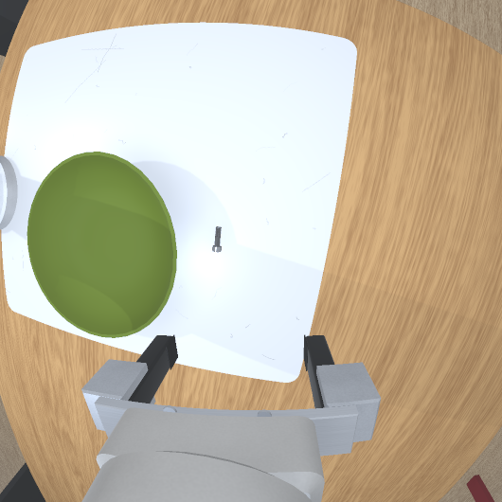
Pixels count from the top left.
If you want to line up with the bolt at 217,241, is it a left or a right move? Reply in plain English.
Left, judging by the image.
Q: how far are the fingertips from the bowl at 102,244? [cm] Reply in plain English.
Around 17.2 cm, I'd say.
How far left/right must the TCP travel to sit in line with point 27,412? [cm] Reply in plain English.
Around 36.9 cm left.
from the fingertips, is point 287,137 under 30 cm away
yes
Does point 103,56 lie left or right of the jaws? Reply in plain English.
I'd say left.
